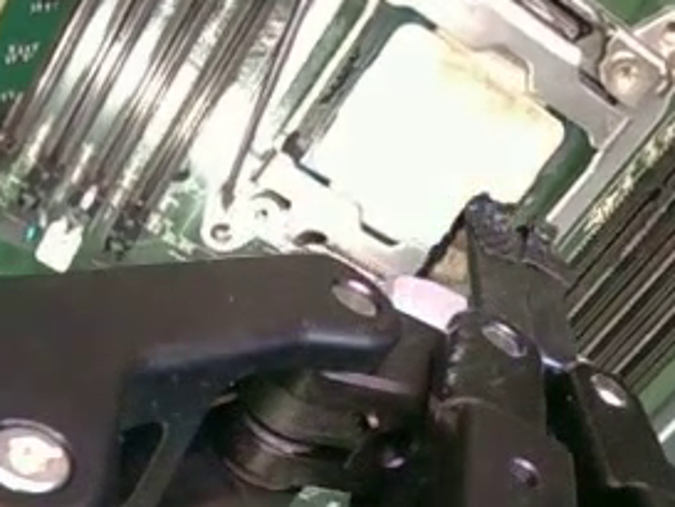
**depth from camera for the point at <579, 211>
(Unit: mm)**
Approx. 222 millimetres.

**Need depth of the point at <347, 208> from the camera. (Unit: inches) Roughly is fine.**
Approx. 9 inches.

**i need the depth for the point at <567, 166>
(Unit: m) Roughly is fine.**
Approx. 0.22 metres.

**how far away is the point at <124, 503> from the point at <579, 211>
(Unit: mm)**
Approx. 153 millimetres.

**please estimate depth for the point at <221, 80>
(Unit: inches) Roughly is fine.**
Approx. 8 inches.

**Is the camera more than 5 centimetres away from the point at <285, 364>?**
Yep.

